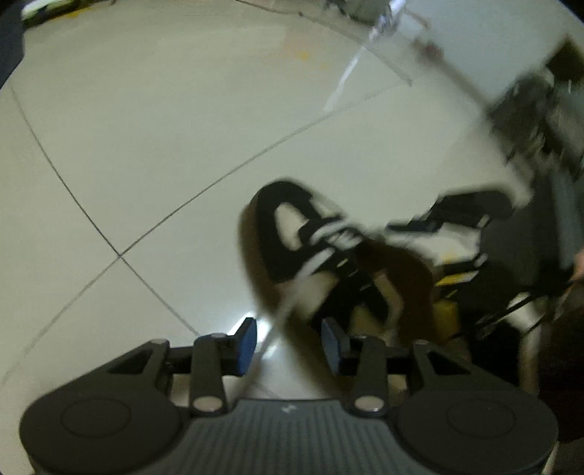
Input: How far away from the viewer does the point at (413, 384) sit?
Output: Roughly 7.2 cm.
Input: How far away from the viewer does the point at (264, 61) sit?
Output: Roughly 47.5 cm.
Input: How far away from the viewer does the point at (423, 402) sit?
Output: Roughly 5.4 cm.
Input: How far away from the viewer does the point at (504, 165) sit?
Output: Roughly 101.2 cm.
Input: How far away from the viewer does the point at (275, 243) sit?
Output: Roughly 21.5 cm.
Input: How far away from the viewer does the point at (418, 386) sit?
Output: Roughly 6.6 cm.
